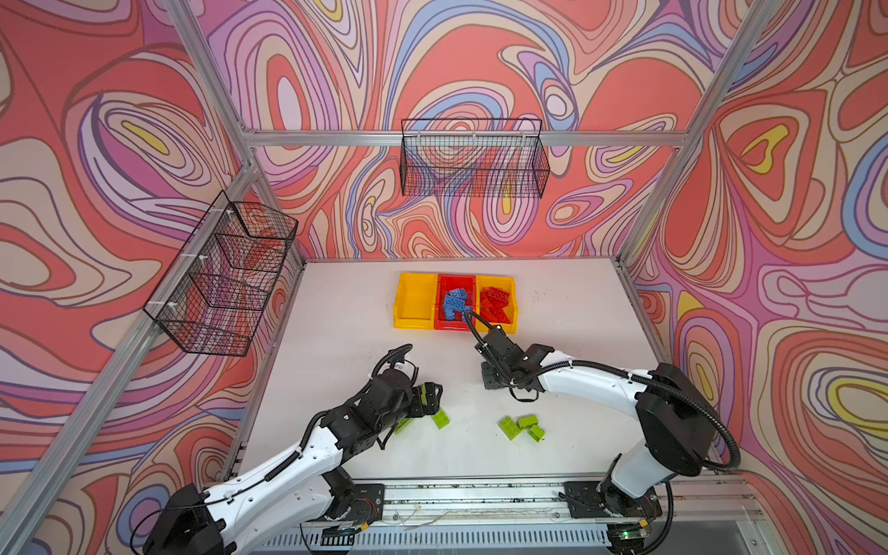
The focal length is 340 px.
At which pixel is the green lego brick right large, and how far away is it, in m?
(508, 425), 0.844 m
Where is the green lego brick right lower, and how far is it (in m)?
(536, 432), 0.822 m
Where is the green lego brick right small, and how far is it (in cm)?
(523, 422), 84.7 cm
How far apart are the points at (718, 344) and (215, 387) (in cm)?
124.0
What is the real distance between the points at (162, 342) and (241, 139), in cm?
55.9
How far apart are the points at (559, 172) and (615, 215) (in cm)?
28.0
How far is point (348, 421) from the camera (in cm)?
58.2
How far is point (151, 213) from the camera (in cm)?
64.5
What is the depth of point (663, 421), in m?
0.442
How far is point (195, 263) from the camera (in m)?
0.706
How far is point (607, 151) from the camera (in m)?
0.990
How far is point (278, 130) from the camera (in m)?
0.920
